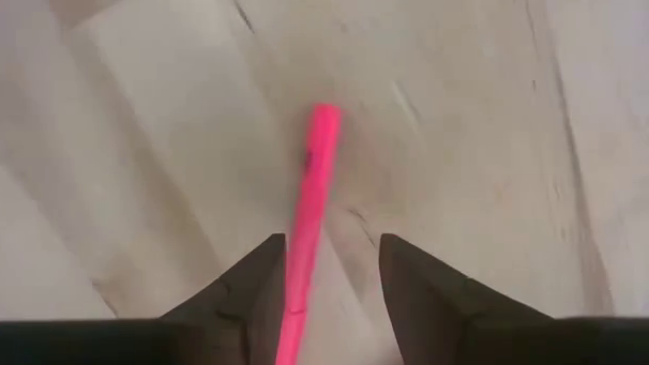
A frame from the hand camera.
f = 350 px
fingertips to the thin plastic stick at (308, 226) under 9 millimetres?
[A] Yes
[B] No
[B]
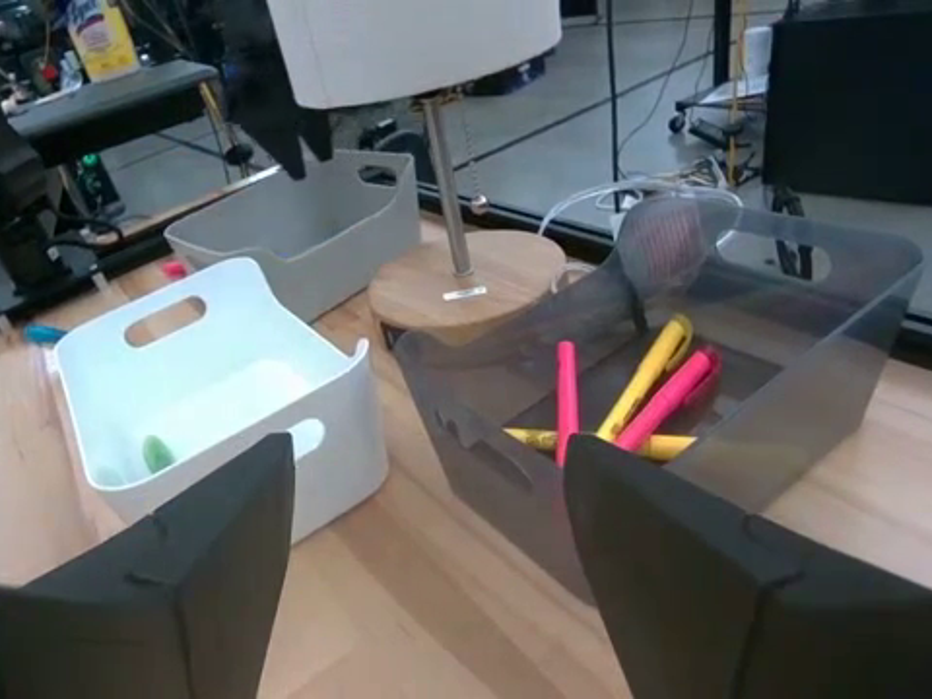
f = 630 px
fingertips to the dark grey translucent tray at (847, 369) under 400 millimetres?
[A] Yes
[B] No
[A]
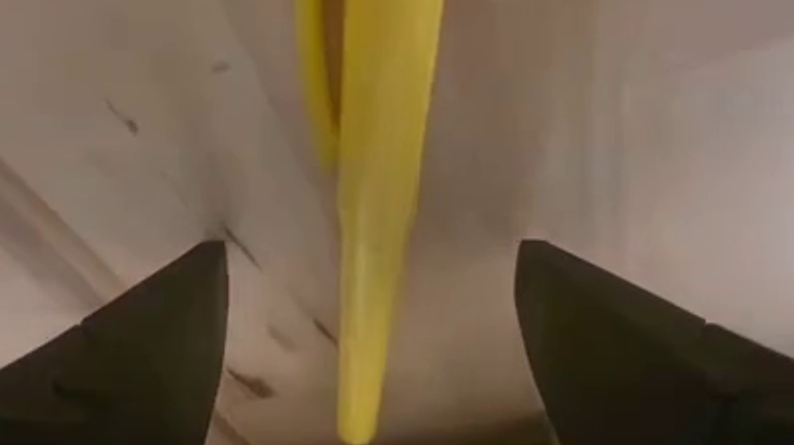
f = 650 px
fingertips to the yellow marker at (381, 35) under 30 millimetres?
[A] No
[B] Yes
[A]
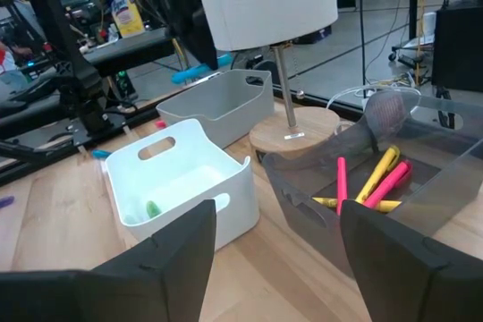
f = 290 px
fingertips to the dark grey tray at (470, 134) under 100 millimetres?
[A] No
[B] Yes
[A]
